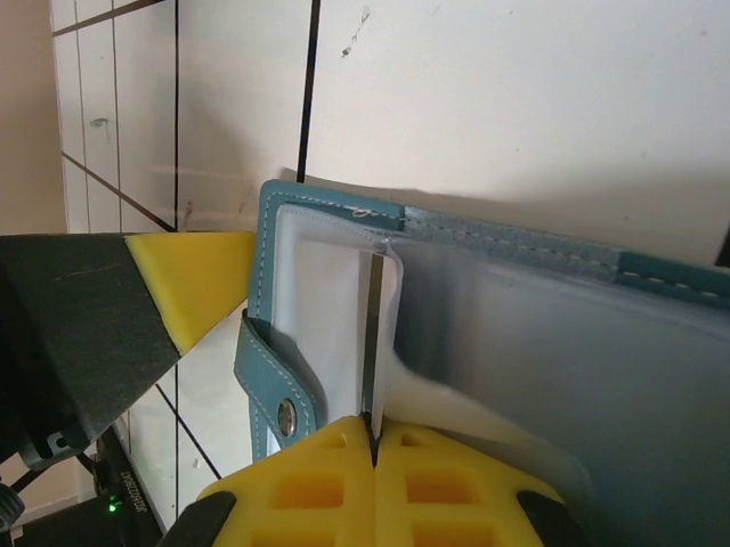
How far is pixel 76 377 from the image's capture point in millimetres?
117

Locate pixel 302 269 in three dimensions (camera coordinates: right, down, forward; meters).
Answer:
(-0.016, -0.002, 0.115)

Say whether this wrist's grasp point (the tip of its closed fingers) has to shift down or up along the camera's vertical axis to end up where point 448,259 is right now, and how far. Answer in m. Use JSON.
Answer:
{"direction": "up", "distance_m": 0.038}

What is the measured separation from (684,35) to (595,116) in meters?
0.013

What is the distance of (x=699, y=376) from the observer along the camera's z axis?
0.058 metres

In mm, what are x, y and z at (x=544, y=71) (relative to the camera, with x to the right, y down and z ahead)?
(29, -33, 72)

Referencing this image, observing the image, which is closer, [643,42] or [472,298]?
[643,42]

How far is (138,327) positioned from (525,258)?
99 mm

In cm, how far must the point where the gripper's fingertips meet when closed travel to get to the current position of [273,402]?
3.9

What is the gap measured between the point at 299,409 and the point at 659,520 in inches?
3.04

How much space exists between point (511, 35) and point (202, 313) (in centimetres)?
10.2

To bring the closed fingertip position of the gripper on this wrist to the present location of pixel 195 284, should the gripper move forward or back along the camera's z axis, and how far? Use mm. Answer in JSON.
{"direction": "forward", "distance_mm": 34}

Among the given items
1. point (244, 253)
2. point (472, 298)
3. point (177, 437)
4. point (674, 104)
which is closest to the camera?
point (674, 104)

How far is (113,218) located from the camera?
301 millimetres

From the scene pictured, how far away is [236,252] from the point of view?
138 millimetres

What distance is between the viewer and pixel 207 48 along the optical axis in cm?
16.4

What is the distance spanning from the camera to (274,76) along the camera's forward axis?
0.132 metres

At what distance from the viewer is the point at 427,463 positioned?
71mm

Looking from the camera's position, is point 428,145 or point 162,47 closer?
point 428,145

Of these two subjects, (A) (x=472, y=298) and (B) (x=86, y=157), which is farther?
(B) (x=86, y=157)

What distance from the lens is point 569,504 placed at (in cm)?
7.2

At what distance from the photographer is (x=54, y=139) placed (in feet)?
1.518

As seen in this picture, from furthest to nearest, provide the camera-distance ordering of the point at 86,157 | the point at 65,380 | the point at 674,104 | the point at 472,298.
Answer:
the point at 86,157 > the point at 65,380 > the point at 472,298 > the point at 674,104

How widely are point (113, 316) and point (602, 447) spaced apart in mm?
115

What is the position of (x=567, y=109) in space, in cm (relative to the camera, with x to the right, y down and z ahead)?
(3.2, -2.6, 7.0)

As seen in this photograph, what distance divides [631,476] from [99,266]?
0.123 metres

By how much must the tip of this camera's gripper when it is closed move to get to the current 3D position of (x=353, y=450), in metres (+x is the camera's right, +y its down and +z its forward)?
(-0.004, -0.005, -0.018)
